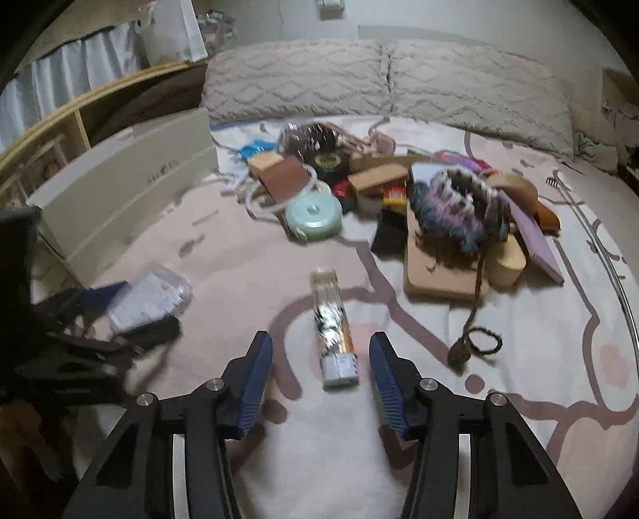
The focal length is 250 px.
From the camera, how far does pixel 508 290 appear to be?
0.15m

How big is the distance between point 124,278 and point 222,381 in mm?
210

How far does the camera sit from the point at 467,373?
4.50 inches

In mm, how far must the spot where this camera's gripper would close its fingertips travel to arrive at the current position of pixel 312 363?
14

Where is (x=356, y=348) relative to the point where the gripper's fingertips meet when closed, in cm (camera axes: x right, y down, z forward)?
(1.9, 0.5, 0.6)

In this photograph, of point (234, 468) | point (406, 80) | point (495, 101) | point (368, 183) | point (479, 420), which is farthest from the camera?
point (406, 80)

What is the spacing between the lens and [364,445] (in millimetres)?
95

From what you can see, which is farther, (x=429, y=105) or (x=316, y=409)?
(x=429, y=105)

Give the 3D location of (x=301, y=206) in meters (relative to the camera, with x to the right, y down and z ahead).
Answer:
(-0.017, -0.062, 0.214)

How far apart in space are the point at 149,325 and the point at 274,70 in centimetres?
83.2

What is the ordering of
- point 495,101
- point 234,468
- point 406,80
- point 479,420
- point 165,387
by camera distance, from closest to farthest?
1. point 479,420
2. point 234,468
3. point 165,387
4. point 495,101
5. point 406,80

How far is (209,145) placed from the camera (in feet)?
1.15

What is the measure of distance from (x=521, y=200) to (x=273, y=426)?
283 mm

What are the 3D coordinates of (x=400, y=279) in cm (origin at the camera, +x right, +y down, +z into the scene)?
(5.7, 0.3, 17.0)

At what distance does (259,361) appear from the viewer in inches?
3.85

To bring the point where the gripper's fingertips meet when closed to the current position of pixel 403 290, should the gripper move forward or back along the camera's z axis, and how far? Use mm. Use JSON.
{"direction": "forward", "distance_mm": 34}

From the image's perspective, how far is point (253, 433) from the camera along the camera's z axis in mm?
104

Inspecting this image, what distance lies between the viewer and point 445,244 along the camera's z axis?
0.533 ft

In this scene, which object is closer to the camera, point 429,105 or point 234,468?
point 234,468

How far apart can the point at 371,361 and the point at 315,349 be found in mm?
35

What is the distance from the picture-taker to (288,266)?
18.8 cm

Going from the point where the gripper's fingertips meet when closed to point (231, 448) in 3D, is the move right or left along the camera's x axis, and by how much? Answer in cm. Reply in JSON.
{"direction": "left", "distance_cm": 4.6}

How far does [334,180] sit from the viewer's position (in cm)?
26.3

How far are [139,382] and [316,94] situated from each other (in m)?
0.77

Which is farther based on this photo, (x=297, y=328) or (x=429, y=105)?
(x=429, y=105)

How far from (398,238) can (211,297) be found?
0.15 m

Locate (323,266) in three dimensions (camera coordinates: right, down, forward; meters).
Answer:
(0.002, -0.007, 0.184)
